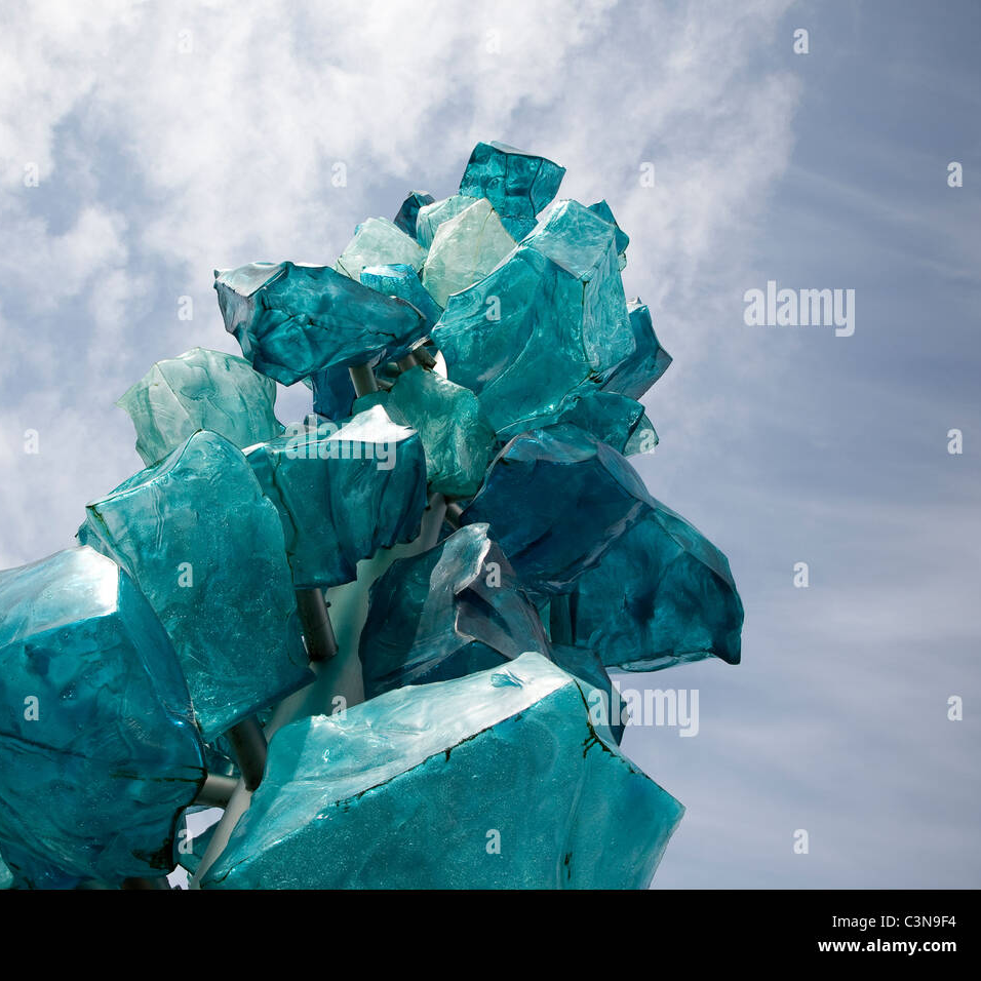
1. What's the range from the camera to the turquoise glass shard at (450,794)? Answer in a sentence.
The range from the camera to the turquoise glass shard at (450,794) is 2.76 metres.
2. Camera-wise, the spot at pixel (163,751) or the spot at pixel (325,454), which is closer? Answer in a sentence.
Out of the spot at pixel (163,751) and the spot at pixel (325,454), closest to the camera is the spot at pixel (163,751).
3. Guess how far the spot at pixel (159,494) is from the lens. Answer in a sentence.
The camera sees the spot at pixel (159,494) at a depth of 3.51 metres.
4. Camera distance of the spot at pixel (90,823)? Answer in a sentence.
The camera sees the spot at pixel (90,823) at a depth of 2.85 metres.
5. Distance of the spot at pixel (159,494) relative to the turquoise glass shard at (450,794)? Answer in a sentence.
The 3D distance between the turquoise glass shard at (450,794) and the spot at pixel (159,494) comes to 1.25 metres.
